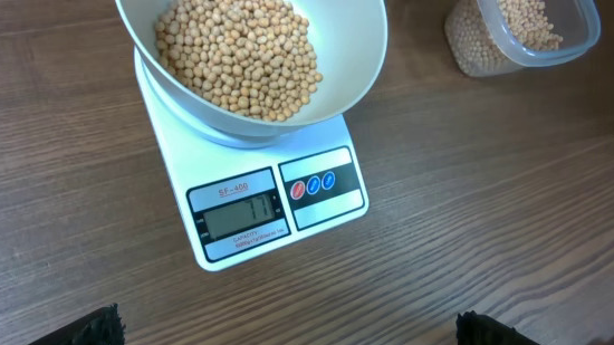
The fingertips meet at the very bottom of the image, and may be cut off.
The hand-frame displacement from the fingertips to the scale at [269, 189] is 0.023 m left, 0.042 m down and 0.184 m forward.
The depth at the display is 0.269 m.
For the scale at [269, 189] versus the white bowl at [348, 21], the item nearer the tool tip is the scale.
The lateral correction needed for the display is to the left.
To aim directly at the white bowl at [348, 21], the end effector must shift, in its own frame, up.
